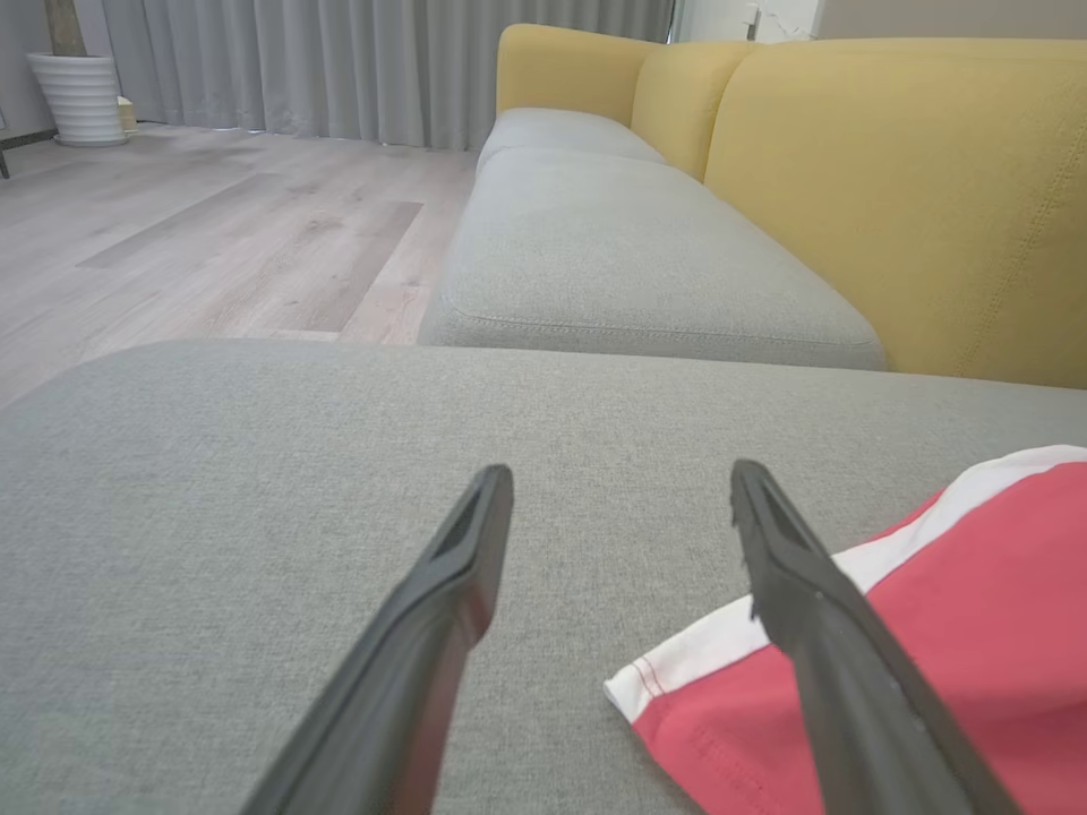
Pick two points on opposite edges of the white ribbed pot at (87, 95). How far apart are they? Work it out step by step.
Actual span ~ 29.1 cm
Edges: (47, 103), (116, 91)
Span in pixels = sqrt((116 - 47)**2 + (103 - 91)**2) = 70 px
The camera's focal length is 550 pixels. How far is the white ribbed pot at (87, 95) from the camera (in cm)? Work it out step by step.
Distance from the camera = focal length * actual span / span in pixels = 550 * 29.1 / 70 = 228.6 cm
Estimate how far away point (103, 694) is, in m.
0.182
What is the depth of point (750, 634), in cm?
21.6
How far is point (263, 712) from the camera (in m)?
0.184
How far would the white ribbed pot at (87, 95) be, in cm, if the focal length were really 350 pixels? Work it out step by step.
Distance from the camera = focal length * actual span / span in pixels = 350 * 29.1 / 70 = 145.5 cm
